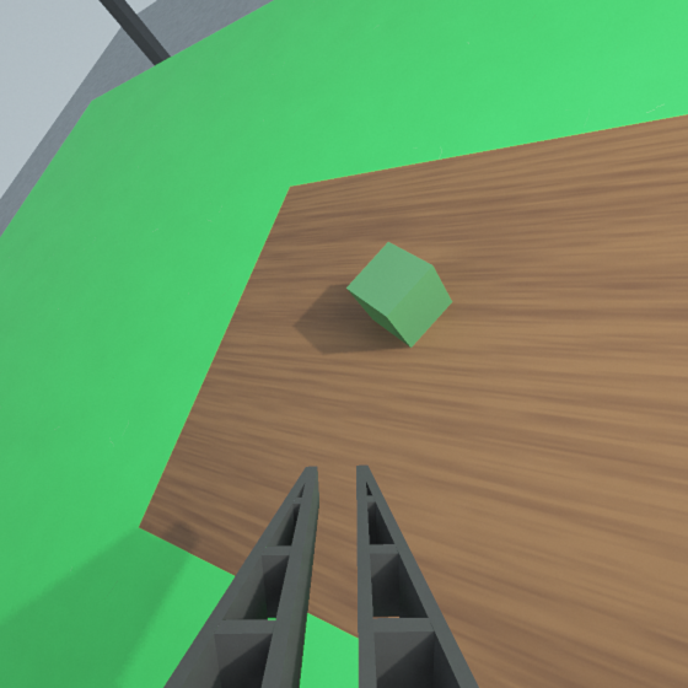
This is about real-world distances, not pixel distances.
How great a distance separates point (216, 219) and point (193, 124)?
292mm

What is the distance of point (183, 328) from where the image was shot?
473 mm

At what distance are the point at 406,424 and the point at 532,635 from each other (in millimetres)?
131

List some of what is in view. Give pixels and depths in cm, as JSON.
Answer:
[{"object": "cube", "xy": [401, 293], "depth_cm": 29.1}]

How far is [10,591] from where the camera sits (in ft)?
1.345

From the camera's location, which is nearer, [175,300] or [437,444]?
[437,444]

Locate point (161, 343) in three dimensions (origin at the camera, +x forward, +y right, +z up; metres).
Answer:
(0.480, -0.199, 0.001)

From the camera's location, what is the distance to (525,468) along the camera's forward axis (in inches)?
9.80

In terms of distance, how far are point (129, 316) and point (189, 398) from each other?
19.2 cm

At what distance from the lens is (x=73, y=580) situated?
37.8cm

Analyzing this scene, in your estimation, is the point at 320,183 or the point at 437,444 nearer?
the point at 437,444

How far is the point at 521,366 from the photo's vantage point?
277mm

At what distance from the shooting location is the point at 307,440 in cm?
32.9

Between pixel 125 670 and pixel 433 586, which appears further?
pixel 125 670

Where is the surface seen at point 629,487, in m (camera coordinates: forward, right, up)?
(0.222, 0.145, -0.072)

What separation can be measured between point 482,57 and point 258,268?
311 mm

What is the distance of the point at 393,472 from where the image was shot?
285 mm

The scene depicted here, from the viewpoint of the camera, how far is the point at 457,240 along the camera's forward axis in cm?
34.9
